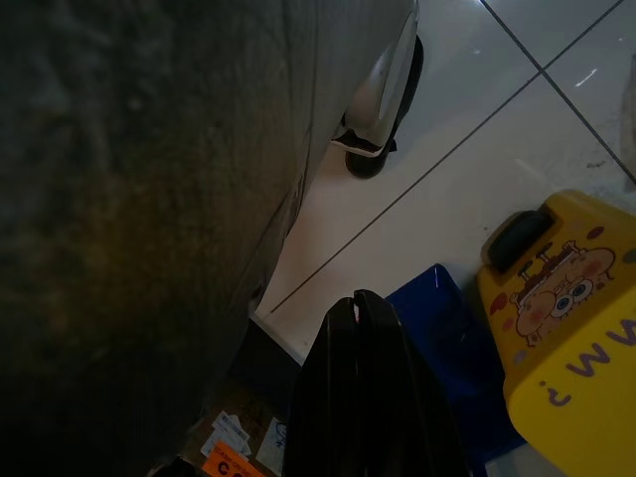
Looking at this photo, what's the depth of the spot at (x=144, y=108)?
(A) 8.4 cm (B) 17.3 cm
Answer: (A)
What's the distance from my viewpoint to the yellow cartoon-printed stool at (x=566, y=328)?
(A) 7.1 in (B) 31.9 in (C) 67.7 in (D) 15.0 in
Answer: (D)
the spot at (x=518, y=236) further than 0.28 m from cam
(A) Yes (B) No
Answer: (A)
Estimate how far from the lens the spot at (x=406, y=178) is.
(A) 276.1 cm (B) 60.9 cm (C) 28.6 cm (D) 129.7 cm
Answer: (B)
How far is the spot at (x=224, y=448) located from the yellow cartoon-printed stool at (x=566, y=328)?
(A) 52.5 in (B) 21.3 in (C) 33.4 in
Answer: (B)
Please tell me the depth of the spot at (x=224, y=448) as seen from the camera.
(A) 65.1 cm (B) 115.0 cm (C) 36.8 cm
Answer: (A)
